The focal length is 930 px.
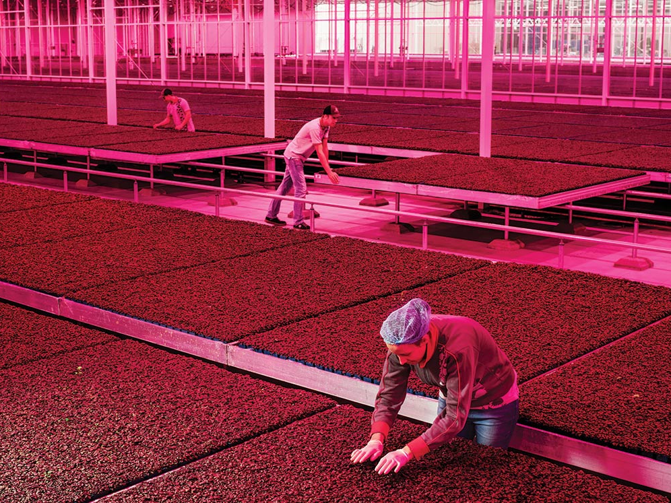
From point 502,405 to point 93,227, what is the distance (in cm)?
659

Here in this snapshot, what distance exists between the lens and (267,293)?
7.31 meters

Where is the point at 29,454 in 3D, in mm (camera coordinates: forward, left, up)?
(4413, 1466, -973)

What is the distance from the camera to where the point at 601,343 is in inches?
243

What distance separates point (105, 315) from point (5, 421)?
1.90 meters

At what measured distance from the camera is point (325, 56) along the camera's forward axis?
4822 cm

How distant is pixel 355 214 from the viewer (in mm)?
13404

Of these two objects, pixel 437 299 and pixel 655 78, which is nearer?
pixel 437 299

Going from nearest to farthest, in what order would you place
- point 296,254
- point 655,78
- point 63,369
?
point 63,369 < point 296,254 < point 655,78

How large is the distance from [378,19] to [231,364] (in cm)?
2089

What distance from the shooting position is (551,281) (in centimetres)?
783

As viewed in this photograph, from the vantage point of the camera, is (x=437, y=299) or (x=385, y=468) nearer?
(x=385, y=468)

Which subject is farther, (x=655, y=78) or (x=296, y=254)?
(x=655, y=78)

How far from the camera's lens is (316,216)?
41.7 ft

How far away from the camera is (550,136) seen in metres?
15.9

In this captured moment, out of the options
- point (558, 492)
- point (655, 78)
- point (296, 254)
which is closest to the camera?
point (558, 492)

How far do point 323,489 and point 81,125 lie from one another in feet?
50.2

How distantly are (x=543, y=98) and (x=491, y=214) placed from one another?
12812 mm

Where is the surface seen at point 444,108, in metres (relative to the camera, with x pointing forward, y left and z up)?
(21.61, -2.52, 3.31)

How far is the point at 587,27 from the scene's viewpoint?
42.3 m

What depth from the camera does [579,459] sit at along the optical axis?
4.58 m

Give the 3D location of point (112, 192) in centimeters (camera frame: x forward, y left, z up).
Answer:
(1530, 369, 97)

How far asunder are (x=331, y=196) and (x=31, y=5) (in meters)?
38.5
